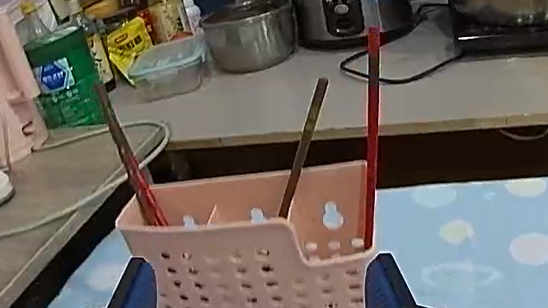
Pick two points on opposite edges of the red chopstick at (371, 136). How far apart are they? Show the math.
Real span ~ 15.2 cm
Edge pixels: (369, 249), (374, 26)
Span in the image = sqrt((374 - 369)**2 + (249 - 26)**2) = 223 px
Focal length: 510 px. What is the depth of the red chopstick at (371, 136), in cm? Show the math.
Depth = focal length * real span / span in the image = 510 * 15.2 / 223 = 34.8 cm
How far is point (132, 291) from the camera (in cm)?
10.4
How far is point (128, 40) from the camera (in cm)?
108.5
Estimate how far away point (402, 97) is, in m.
0.72
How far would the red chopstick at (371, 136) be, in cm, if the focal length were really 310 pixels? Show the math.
Depth = focal length * real span / span in the image = 310 * 15.2 / 223 = 21.1 cm
